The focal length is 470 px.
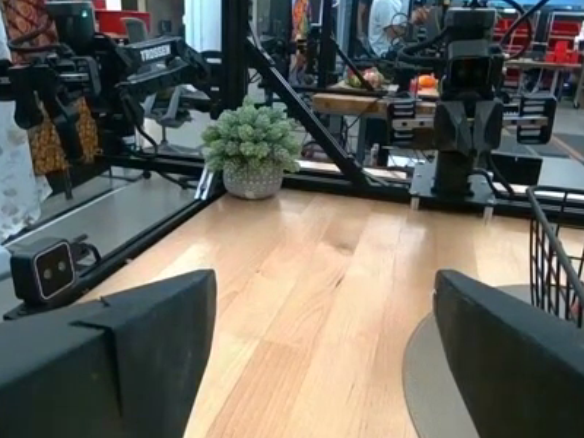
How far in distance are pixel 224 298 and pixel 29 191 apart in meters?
3.156

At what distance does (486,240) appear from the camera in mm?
631

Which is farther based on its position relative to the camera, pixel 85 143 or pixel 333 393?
pixel 85 143

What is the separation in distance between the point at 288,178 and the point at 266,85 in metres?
0.163

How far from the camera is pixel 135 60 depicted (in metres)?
0.892

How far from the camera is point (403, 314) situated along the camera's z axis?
1.489 feet

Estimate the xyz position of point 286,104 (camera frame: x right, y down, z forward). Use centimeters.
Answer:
(-0.9, -19.2, 78.9)

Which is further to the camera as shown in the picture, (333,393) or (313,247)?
(313,247)

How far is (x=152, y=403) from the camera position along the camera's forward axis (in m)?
0.076

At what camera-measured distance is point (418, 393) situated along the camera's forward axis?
14.08 inches

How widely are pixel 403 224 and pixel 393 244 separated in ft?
0.251

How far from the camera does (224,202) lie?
731 millimetres

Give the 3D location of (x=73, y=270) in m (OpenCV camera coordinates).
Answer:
(-0.213, 0.050, 0.458)

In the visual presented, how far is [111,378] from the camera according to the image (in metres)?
0.063

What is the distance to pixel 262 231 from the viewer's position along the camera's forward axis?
63.2cm

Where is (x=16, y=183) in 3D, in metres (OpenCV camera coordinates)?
(-1.773, -0.231, 3.010)

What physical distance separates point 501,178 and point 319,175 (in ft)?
0.982

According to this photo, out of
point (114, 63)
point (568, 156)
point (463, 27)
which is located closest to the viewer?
point (463, 27)

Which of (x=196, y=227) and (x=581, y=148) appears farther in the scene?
(x=581, y=148)

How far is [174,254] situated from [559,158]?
4.280 m

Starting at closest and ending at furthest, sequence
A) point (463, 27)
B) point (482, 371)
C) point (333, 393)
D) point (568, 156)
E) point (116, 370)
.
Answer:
1. point (116, 370)
2. point (482, 371)
3. point (333, 393)
4. point (463, 27)
5. point (568, 156)

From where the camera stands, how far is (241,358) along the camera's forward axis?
1.289 feet

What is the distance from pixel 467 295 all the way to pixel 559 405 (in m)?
0.028
